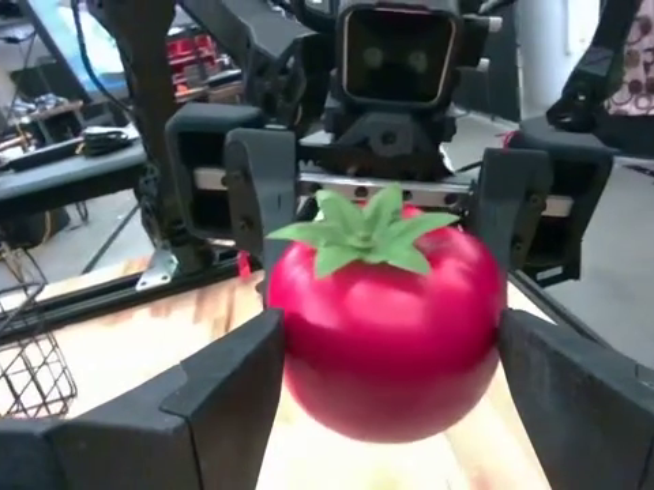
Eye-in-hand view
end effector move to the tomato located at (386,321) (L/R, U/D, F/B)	0.1 inches to the left, 0.3 inches up, 0.4 inches back
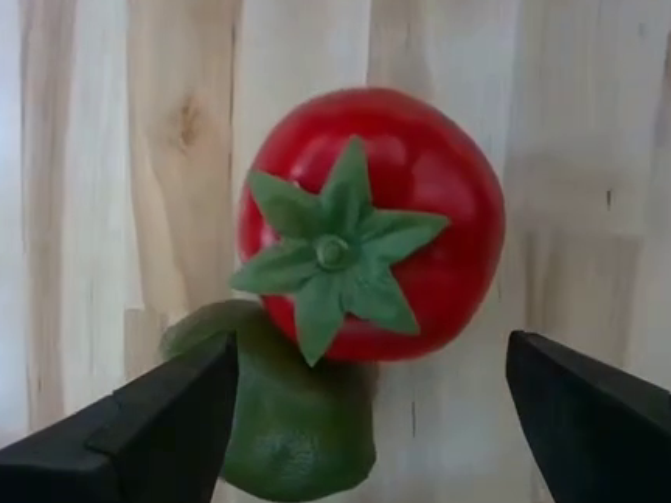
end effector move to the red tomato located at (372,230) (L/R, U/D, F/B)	0.0 inches to the left, 1.0 inches up, 0.2 inches forward
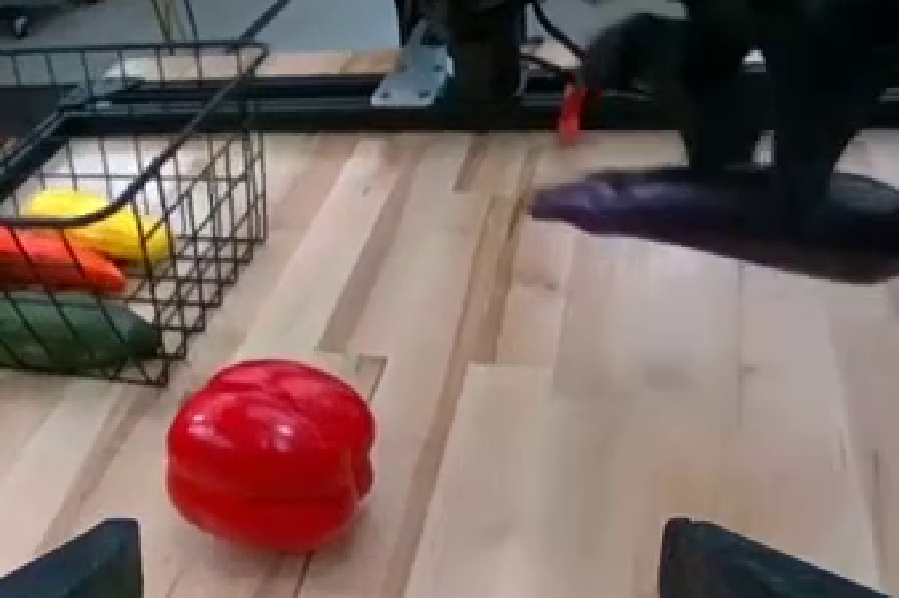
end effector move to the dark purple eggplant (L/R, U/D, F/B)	6.1 inches to the right, 0.3 inches up, 9.7 inches forward
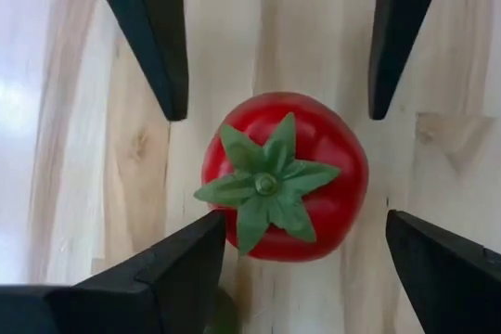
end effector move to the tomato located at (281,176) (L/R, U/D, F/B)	0.4 inches to the left, 0.7 inches up, 0.1 inches back
